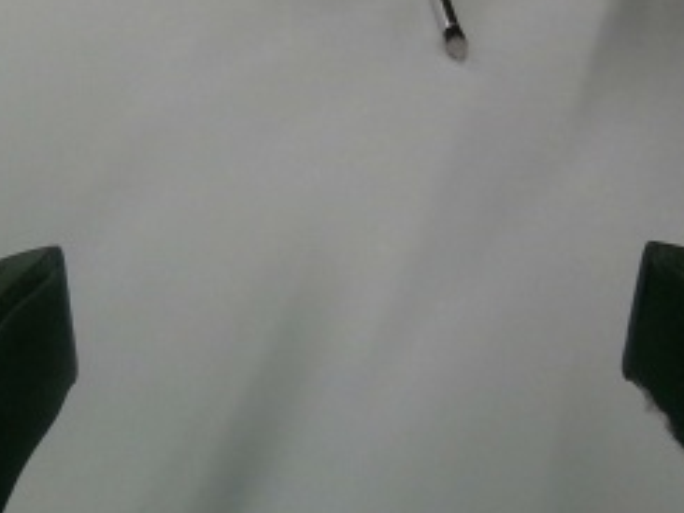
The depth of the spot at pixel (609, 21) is 28 cm.
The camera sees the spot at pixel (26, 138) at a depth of 21 cm.
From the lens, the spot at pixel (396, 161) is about 23 cm away.
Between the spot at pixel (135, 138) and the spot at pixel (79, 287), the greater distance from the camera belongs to the spot at pixel (135, 138).
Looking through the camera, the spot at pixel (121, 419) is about 17 cm away.
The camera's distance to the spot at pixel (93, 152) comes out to 21 cm.
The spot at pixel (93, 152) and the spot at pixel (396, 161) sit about 11 cm from each other.
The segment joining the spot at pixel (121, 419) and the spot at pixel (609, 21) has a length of 26 cm.
